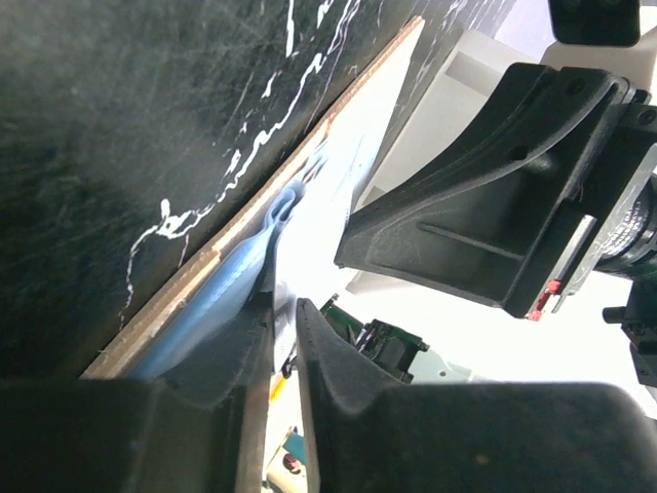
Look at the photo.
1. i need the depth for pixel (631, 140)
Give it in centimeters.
Its depth is about 18 centimeters.
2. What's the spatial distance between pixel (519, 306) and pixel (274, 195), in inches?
Estimated: 5 inches.
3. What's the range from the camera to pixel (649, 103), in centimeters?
19 centimeters from the camera.
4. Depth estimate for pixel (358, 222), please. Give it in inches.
Pixel (358, 222) sits about 7 inches away.
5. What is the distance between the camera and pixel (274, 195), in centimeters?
I'd estimate 10 centimeters.
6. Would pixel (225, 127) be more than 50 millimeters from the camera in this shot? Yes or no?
yes
